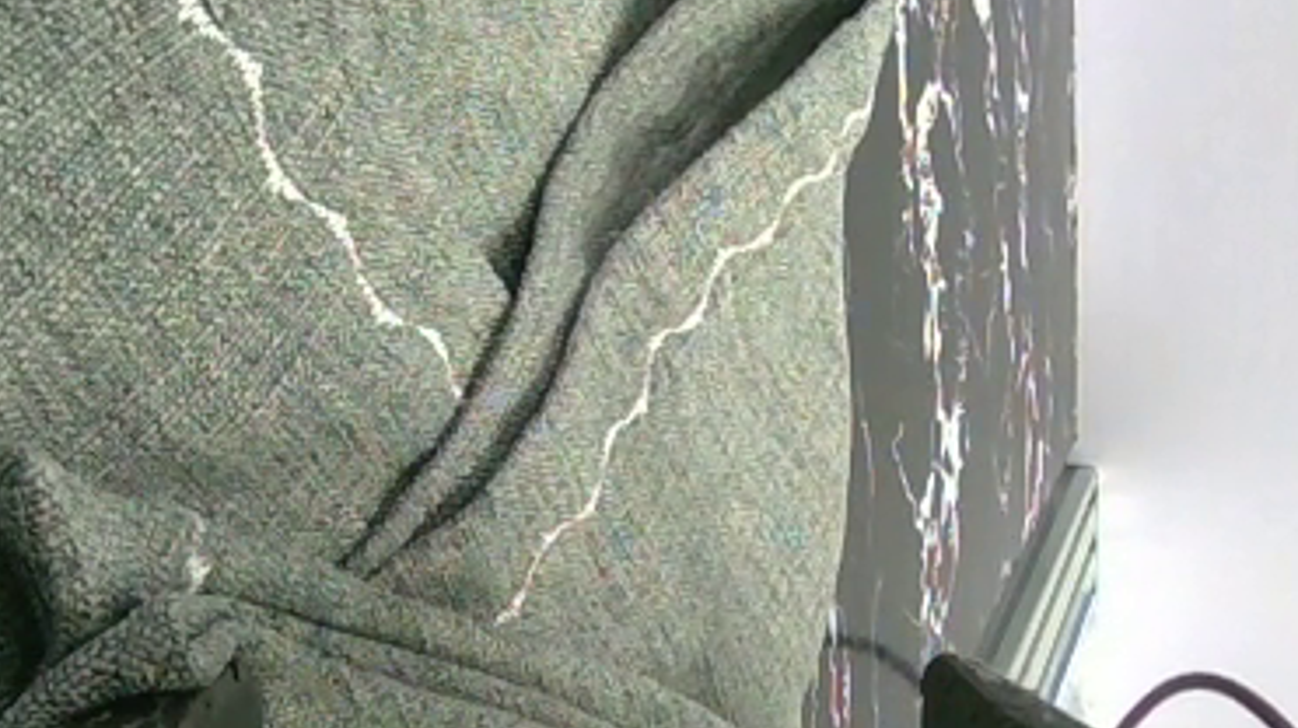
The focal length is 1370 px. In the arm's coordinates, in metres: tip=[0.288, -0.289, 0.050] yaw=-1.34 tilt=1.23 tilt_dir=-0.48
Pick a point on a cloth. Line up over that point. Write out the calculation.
Cloth: at (278, 103)
Where the gripper would land: (321, 655)
Offset right in the image ≈ -0.003 m
Offset up in the image ≈ 0.066 m
Image right, in the arm's axes = (cos(yaw), sin(yaw)) = (cos(-1.34), sin(-1.34)) = (0.229, -0.973)
Image up, in the arm's axes = (-sin(yaw), cos(yaw)) = (0.973, 0.229)
Move = offset right × image right + offset up × image up = -0.003 × (0.229, -0.973) + 0.066 × (0.973, 0.229) = (0.064, 0.018) m
Target = tip + move = (0.288, -0.289) + (0.064, 0.018) = (0.352, -0.271) m
Distance to move = √(0.064² + 0.018²) = 0.066 m
Lined up already (within 0.02 m)? 0.066 ≥ 0.02, so no
